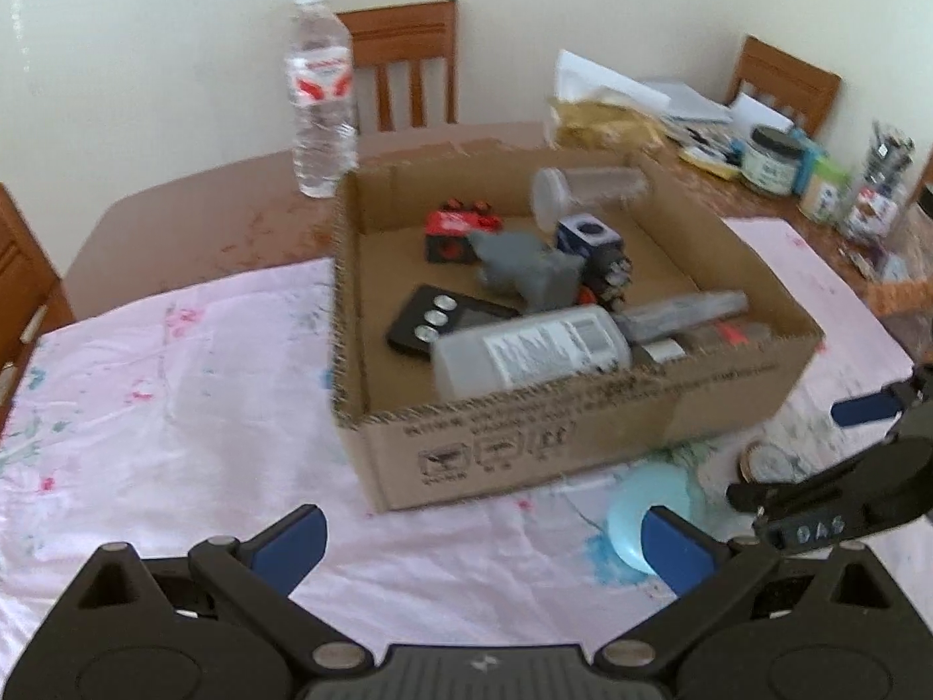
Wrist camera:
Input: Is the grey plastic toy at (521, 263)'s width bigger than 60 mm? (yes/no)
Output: No
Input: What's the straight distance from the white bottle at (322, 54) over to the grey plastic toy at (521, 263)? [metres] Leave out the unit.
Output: 0.284
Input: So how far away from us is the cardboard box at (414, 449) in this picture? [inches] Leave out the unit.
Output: 7.7
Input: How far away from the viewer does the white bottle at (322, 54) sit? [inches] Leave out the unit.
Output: 13.6
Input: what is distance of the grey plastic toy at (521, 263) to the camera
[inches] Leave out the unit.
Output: 11.3
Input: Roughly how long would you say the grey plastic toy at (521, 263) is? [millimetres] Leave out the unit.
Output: 71
